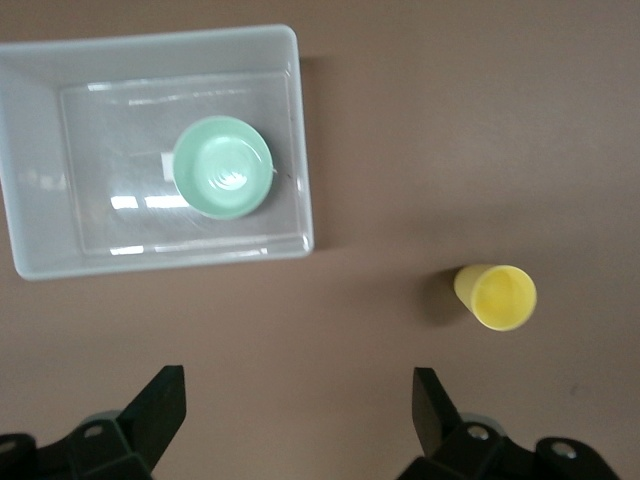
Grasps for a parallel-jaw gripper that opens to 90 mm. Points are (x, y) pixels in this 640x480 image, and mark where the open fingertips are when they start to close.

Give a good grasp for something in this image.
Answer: [[243, 147], [244, 116]]

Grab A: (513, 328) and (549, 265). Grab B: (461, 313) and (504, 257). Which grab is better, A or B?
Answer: B

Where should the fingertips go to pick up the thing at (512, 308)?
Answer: [[466, 318], [498, 257]]

